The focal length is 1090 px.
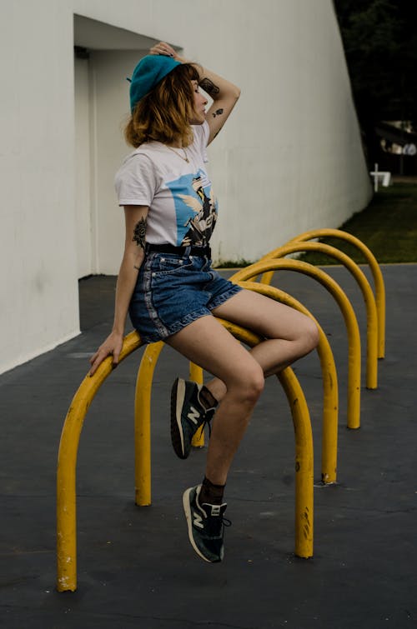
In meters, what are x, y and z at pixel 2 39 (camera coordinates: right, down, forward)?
(-1.28, -1.71, 6.80)

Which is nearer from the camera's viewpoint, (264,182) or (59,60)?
(59,60)

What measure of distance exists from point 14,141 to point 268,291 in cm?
328

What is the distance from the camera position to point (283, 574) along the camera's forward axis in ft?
12.1

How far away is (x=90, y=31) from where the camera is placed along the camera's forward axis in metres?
9.38

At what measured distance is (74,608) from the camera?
341 cm

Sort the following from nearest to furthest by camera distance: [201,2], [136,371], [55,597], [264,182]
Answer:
[55,597]
[136,371]
[201,2]
[264,182]

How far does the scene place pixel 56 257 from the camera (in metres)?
7.80

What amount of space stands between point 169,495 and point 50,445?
0.93m

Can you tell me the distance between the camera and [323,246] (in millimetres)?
5914

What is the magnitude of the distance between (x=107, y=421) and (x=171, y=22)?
5.96 m

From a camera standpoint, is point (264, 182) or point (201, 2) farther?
point (264, 182)

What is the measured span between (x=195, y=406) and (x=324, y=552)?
0.70 meters

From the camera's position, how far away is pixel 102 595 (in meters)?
3.51

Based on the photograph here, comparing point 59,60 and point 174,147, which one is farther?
point 59,60

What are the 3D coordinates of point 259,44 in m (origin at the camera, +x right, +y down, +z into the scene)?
(0.65, -3.43, 13.89)

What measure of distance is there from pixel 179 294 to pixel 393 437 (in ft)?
6.97

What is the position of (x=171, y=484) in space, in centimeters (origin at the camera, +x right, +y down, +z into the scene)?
(-16, 72, 464)

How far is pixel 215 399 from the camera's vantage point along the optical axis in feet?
12.5

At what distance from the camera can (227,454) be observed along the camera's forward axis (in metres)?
3.64

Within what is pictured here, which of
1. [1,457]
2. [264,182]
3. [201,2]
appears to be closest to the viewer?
[1,457]

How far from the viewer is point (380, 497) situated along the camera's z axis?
447 cm

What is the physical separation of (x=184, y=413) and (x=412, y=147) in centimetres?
6092
